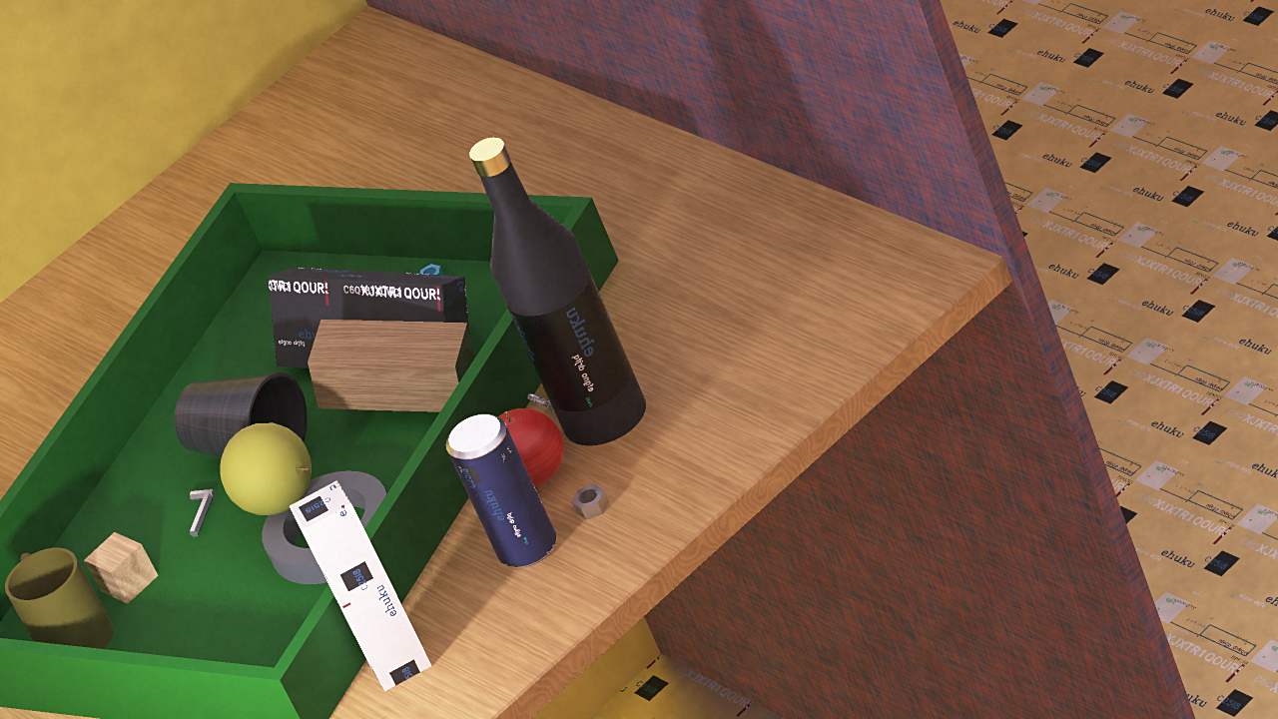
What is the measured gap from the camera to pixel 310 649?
12.255ft

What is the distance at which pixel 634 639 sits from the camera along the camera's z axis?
5095 mm

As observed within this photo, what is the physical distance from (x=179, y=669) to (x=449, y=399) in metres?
0.346

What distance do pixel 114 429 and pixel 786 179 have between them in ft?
2.124

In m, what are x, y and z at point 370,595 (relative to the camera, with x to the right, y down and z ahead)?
(-0.218, 0.192, 3.712)

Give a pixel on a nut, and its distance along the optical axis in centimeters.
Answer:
(590, 501), 386.6 centimeters

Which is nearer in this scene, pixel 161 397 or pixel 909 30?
pixel 909 30

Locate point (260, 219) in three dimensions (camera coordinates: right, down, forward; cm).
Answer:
(-35.4, -13.1, 427.4)

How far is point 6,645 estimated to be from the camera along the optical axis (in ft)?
12.645

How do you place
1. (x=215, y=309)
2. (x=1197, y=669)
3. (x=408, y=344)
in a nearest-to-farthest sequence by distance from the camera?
(x=408, y=344) < (x=215, y=309) < (x=1197, y=669)

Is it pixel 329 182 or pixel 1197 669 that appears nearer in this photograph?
pixel 329 182

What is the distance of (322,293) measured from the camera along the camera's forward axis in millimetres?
4079

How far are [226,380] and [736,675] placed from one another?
113.3 centimetres

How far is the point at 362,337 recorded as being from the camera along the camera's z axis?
3995 mm

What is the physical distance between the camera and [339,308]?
407.3cm

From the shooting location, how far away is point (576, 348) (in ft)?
12.650

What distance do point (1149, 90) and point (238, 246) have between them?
169.9 centimetres

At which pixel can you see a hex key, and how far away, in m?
[202,509], 4.018 m

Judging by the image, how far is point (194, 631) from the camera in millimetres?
3904
